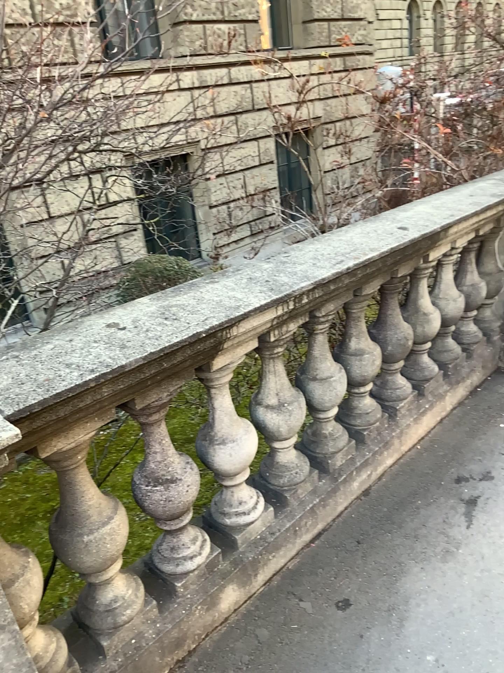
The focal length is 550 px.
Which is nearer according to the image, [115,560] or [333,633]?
[115,560]

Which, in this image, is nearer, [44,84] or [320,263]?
[44,84]

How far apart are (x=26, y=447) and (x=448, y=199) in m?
2.15

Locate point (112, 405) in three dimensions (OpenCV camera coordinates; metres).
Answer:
(-0.33, 0.18, 1.34)

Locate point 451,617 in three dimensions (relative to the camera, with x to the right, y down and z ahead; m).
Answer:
(0.63, 0.91, 1.75)

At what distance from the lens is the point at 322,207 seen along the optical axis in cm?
308

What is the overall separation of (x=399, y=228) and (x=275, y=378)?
762mm

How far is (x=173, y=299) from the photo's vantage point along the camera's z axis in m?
1.55

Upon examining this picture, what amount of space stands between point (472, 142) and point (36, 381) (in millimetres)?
3751

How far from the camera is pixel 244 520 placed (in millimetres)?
1883

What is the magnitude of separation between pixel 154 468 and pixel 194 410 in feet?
4.01

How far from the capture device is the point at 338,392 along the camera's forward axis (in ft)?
6.91

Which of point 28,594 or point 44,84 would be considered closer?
point 28,594

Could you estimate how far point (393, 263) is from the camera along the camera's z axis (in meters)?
2.12

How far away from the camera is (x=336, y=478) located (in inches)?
86.2

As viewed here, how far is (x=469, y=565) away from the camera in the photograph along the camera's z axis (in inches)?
76.3

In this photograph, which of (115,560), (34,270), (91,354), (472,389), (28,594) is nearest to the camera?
(91,354)

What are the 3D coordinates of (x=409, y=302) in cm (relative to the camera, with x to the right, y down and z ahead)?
(73, -12, 254)

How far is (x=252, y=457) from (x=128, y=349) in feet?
2.99

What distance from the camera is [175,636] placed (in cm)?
166

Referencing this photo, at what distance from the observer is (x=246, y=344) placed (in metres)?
1.67

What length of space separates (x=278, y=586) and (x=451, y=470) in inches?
37.7

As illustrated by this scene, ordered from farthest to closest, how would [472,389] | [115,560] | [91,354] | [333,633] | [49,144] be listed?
[472,389] > [333,633] > [49,144] > [115,560] > [91,354]
